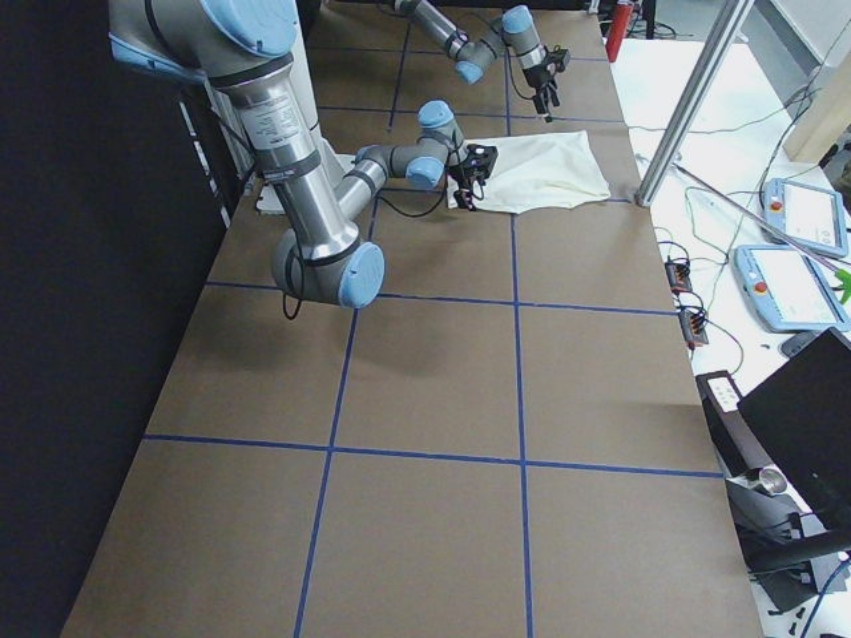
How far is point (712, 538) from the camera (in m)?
0.922
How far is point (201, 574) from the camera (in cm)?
88.8
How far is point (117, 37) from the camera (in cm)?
63.7
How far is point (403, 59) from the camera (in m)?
1.911
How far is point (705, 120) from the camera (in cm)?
185.5
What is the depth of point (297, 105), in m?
0.683
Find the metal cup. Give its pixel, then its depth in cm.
(774, 480), 106.3 cm
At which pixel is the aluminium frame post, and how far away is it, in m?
(685, 114), 1.189 m
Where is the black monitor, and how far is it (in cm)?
(803, 410), 86.0 cm
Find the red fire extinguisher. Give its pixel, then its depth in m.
(621, 23), 1.974 m
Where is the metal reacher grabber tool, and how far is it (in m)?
(842, 285), 1.329 m
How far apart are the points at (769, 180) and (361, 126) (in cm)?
138.0
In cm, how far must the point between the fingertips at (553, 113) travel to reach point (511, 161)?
20.2
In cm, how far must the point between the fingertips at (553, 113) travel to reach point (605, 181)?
27.5
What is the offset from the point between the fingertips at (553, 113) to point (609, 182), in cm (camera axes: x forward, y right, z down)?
-4.8, 15.7, 22.9
